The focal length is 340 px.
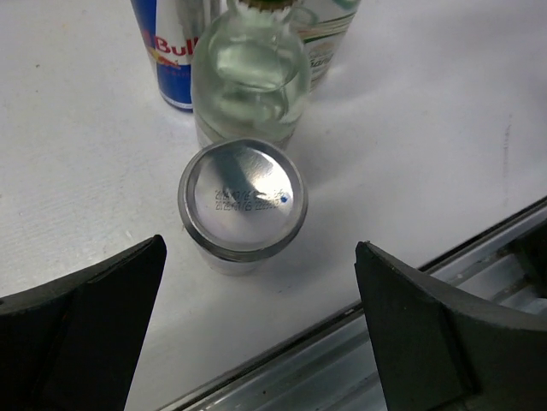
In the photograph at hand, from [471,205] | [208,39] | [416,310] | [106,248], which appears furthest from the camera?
[471,205]

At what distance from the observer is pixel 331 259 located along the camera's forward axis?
26.8 centimetres

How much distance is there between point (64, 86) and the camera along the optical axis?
26.9 cm

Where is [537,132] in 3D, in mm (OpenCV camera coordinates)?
(264, -75, 330)

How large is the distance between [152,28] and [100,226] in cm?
14.2

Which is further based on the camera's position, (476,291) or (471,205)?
(471,205)

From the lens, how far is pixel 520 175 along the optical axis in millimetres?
314

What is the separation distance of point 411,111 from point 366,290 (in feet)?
0.782

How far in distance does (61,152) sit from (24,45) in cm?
10.1

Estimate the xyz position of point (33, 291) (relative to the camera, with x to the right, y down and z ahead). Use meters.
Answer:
(-0.063, 0.022, 0.087)

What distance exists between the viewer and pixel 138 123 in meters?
0.271

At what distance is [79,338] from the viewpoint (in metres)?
0.085

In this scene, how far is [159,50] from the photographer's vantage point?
0.685 feet

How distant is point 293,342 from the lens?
247mm

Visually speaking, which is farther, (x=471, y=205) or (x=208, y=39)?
(x=471, y=205)

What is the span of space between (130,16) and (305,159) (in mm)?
201

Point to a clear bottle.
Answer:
(249,82)

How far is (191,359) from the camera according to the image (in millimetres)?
234
